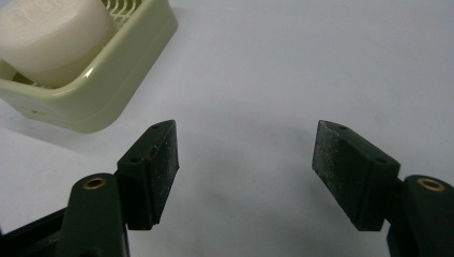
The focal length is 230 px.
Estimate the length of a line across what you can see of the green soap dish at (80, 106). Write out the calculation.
Physical span ≈ 12.7 cm
Edge pixels: (20, 112), (177, 22)
Span in pixels = √((177 − 20)² + (112 − 22)²) = 181 px
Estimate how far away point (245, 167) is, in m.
0.121
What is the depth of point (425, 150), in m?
0.113
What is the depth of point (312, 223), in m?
0.103
